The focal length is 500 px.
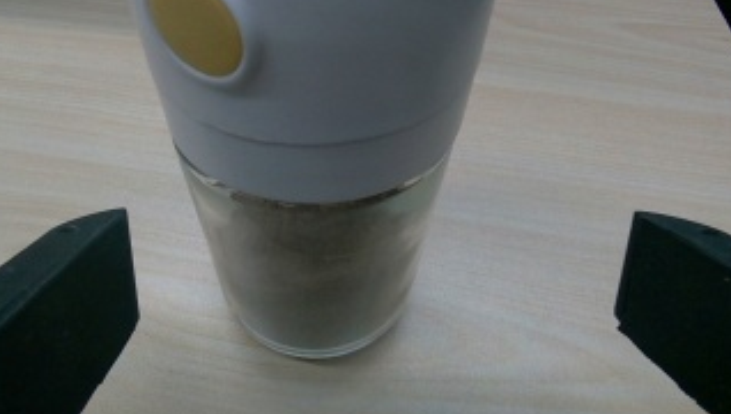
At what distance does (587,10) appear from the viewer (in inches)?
11.37

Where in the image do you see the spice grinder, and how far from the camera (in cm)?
(311, 109), 7.1 cm

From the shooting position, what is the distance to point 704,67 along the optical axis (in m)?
0.260

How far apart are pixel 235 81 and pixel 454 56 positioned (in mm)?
32

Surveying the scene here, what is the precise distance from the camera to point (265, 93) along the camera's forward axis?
68 mm

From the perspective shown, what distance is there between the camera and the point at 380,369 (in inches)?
6.17

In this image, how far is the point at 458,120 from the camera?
0.307ft

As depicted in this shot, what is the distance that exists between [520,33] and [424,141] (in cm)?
21.7

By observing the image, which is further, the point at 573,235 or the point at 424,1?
the point at 573,235

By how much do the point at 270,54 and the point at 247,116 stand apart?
0.041ft

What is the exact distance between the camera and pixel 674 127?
0.760 ft

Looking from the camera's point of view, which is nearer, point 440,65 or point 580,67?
point 440,65

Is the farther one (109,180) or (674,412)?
(109,180)

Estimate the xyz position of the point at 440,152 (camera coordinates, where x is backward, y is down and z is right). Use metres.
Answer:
(-0.094, -0.010, 0.014)

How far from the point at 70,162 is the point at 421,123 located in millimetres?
179

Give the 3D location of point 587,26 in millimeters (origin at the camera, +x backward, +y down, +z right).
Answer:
(-279, -99, 121)

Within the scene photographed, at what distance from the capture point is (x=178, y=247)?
179mm

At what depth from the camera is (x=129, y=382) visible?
0.487ft
